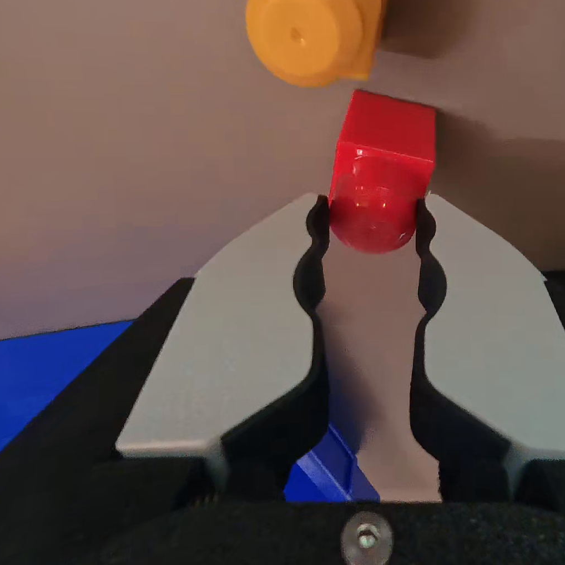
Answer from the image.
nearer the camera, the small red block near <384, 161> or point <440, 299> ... point <440, 299>
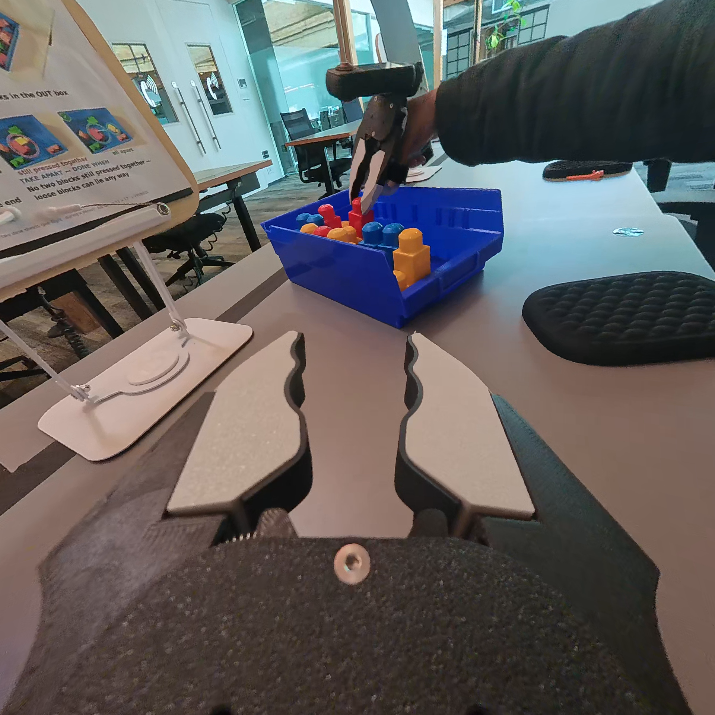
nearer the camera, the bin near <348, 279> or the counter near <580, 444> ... the counter
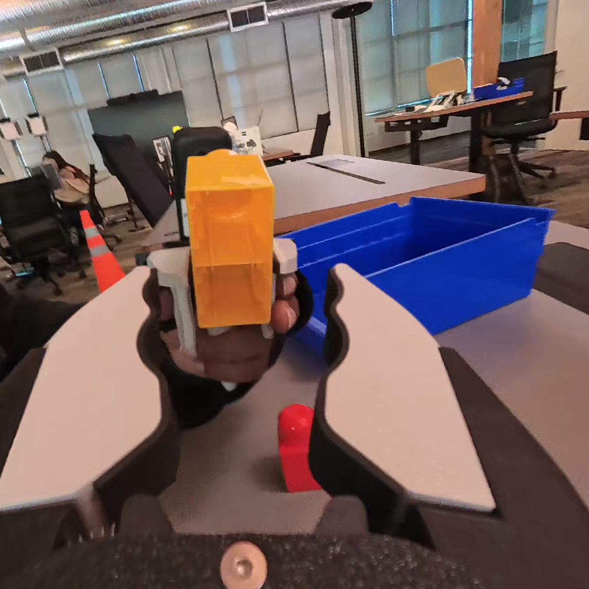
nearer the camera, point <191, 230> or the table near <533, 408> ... point <191, 230>
